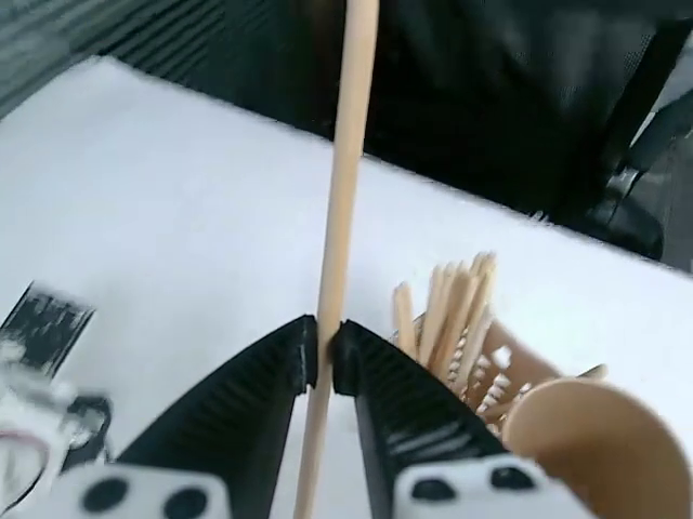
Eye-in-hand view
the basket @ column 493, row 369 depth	11.1 in
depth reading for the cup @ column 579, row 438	9.5 in
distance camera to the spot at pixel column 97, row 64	27.9 in
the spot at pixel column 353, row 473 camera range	14.3 in
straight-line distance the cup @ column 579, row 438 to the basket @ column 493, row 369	2.3 in
